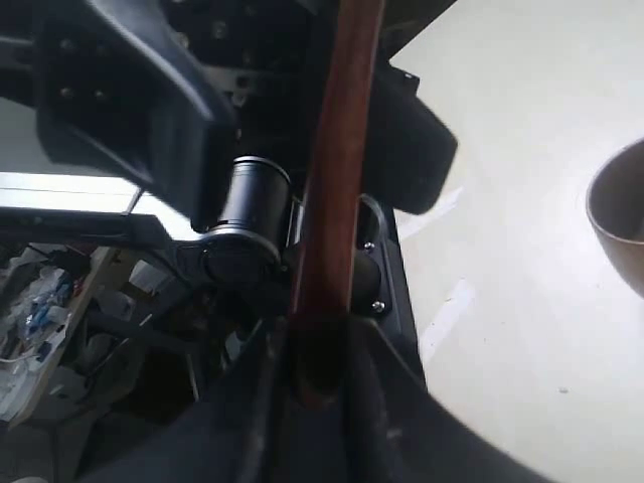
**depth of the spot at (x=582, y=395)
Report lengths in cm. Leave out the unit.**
27.3

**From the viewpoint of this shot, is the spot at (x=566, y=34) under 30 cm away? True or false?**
false

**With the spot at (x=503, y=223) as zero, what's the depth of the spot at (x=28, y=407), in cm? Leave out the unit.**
113.7

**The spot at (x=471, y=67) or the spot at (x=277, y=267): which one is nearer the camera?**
spot at (x=277, y=267)

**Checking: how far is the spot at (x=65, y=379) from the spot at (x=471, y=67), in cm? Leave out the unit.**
362.9

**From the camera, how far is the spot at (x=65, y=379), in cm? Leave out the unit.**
339.5

